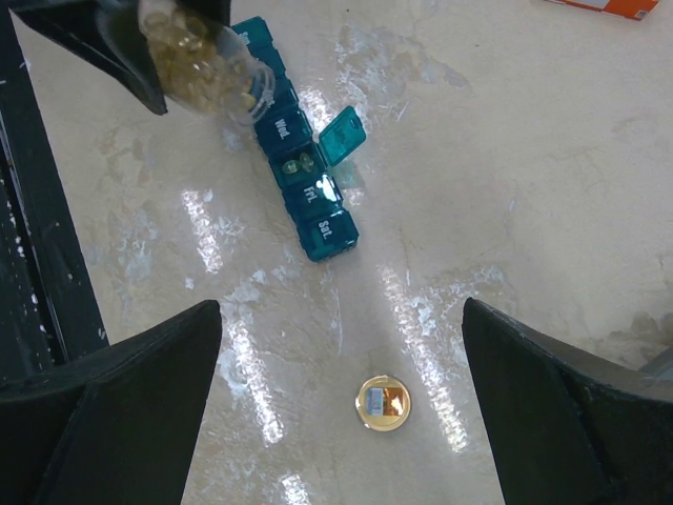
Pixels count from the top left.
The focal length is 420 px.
**Question:** Along the viewing direction, how far away is the spot at pixel (x=656, y=64)? Round it.
**Answer:** Approx. 0.34 meters

**Question:** I'd like to know the distance between the spot at pixel (x=94, y=283) and the spot at pixel (x=246, y=192). Round it.
**Answer:** Approx. 0.14 meters

**Question:** Estimate the distance that separates the spot at pixel (x=454, y=369) and the spot at pixel (x=59, y=209). Round it.
**Answer:** Approx. 0.33 meters

**Question:** Tell me the distance between the spot at pixel (x=483, y=436) and the spot at pixel (x=324, y=182). Round it.
**Answer:** Approx. 0.21 meters

**Question:** Say the depth of the spot at pixel (x=59, y=209). Round it.
**Answer:** Approx. 0.33 meters

